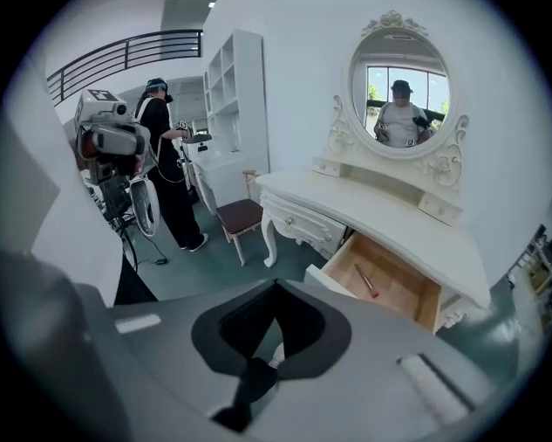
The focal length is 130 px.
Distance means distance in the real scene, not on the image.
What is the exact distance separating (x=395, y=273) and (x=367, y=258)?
0.114 metres

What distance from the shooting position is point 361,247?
455mm

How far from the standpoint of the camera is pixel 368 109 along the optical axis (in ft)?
1.528

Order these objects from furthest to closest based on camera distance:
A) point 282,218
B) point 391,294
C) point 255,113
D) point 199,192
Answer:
1. point 199,192
2. point 255,113
3. point 282,218
4. point 391,294

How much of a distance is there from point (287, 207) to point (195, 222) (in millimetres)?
1182

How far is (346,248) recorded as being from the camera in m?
0.384

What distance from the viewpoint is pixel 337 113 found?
21.92 inches

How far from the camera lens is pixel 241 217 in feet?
3.394

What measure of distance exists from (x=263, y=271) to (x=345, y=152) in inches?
42.80

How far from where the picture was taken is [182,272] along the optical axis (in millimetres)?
1103

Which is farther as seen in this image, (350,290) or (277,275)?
(277,275)

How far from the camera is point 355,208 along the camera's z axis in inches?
16.30

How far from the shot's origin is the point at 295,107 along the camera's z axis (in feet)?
2.566

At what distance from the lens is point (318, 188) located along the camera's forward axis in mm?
548

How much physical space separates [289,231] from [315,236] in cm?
15.4

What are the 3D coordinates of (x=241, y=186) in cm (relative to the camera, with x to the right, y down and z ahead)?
(-32.9, -33.3, 122.9)

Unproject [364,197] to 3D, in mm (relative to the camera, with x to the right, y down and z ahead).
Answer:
(362, -93, 471)

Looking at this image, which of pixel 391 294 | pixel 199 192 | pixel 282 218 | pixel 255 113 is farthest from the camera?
pixel 199 192

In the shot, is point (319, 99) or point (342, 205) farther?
point (319, 99)

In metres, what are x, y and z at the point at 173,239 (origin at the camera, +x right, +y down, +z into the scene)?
(-1.337, 0.250, 1.460)

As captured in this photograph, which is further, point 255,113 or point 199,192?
point 199,192

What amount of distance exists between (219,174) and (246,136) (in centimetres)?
41.6

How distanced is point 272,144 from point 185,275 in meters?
1.520
